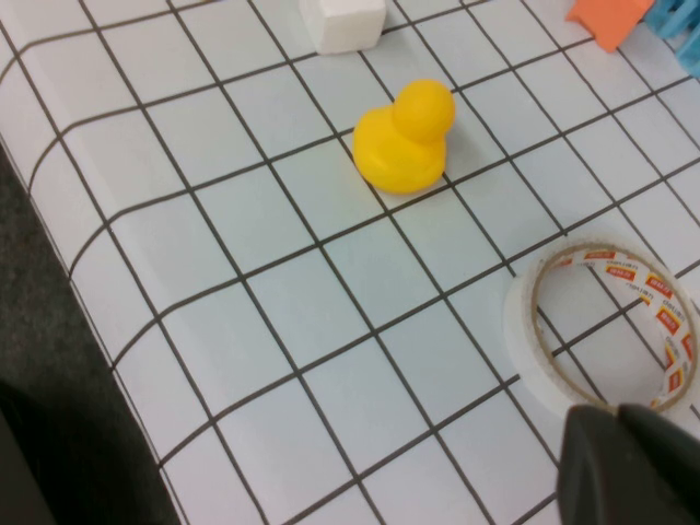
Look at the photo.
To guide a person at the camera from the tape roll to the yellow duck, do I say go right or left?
left
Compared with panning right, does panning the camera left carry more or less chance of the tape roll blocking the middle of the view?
less
